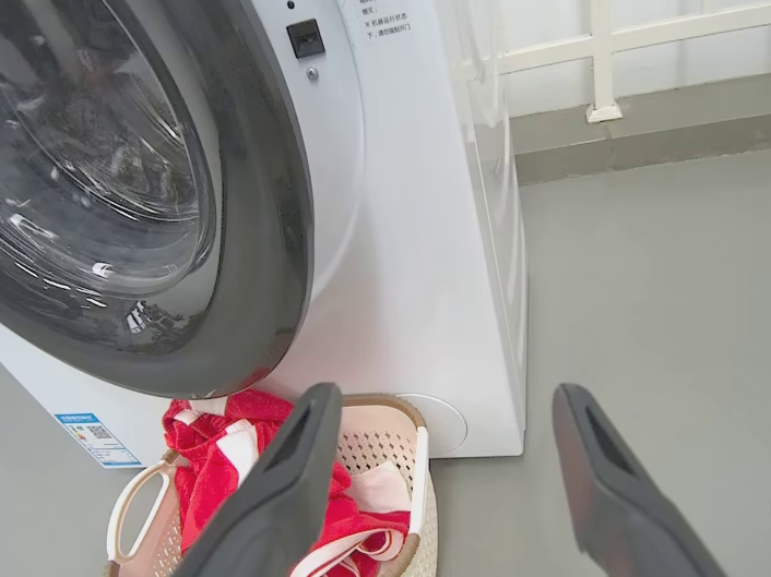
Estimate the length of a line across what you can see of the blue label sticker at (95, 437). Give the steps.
Physical span ≈ 10.4 cm
Endpoints: (71, 413), (125, 467)
Span in pixels = √((125 - 71)² + (467 - 413)²) = 76 px
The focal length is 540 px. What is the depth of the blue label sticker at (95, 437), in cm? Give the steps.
Distance from the camera = focal length · physical span / span in pixels = 540 · 10.4 / 76 = 73.9 cm
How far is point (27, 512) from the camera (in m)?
0.73
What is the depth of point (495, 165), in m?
0.53
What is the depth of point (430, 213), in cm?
41.5
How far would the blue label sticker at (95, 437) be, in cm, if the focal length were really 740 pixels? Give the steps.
Distance from the camera = focal length · physical span / span in pixels = 740 · 10.4 / 76 = 101.3 cm
